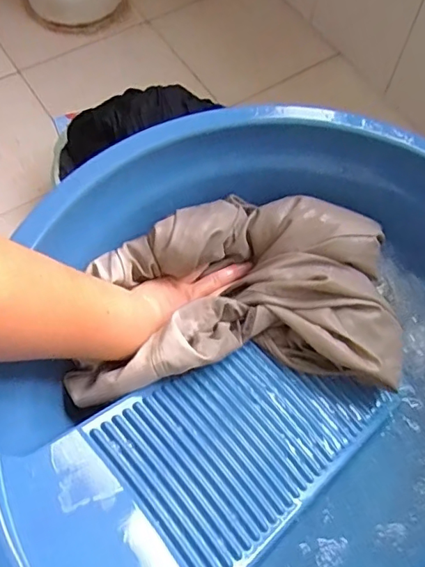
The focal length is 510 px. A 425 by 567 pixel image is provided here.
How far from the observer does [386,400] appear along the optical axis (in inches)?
19.13

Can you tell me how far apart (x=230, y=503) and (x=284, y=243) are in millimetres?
231

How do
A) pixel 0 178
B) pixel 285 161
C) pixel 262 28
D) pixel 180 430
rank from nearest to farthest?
pixel 180 430 → pixel 285 161 → pixel 0 178 → pixel 262 28

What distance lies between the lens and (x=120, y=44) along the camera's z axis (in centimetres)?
111.5

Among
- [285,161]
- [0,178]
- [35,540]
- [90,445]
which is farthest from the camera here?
[0,178]

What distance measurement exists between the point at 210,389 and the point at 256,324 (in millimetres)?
72

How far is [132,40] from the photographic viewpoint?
1.11m

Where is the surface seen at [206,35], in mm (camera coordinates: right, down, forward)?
(-13, -576, 1208)

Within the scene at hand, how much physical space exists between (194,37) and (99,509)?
3.702 ft

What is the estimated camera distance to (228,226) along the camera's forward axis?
476mm

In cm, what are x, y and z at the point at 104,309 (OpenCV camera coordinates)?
(-7.9, 1.9, 37.6)

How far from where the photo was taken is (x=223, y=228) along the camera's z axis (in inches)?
18.53

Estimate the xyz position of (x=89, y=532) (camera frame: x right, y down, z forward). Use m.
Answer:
(-0.080, 0.162, 0.329)

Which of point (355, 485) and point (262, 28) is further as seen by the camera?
point (262, 28)

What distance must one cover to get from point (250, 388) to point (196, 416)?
0.192 ft

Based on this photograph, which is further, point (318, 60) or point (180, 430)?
point (318, 60)

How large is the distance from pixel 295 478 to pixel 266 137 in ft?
1.00

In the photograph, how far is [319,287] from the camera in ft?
1.49

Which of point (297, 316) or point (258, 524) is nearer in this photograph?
point (258, 524)

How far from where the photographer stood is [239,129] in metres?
0.48

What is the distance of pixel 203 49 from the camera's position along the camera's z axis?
1.20m

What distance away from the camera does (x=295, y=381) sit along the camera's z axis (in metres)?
0.46

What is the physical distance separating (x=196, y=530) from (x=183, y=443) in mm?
65
